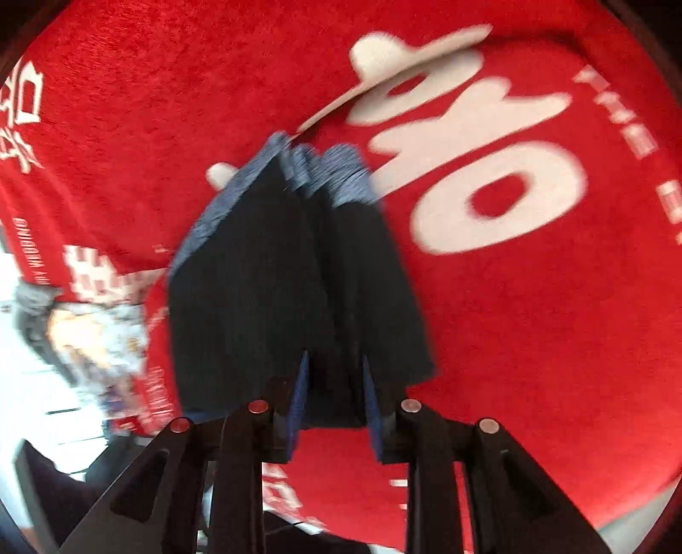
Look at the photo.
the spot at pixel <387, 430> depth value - 72 millimeters
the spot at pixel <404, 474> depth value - 168 millimeters
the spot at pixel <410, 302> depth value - 159 millimeters
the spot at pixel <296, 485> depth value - 241 millimeters
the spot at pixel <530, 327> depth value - 129 millimeters
